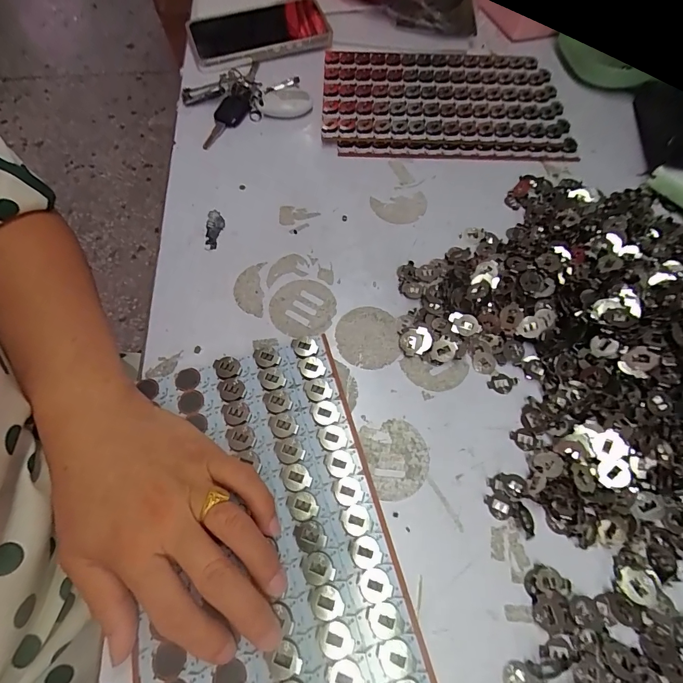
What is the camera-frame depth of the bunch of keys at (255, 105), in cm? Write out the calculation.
Edges: (202, 146), (312, 108)
Physical size parallel to the image plane ≈ 12.9 cm
Apparent size = √((312 − 202)² + (146 − 108)²) = 116 px
Focal length ≈ 390 px
Distance = focal length × physical size / apparent size = 390 × 12.9 / 116 = 43.4 cm
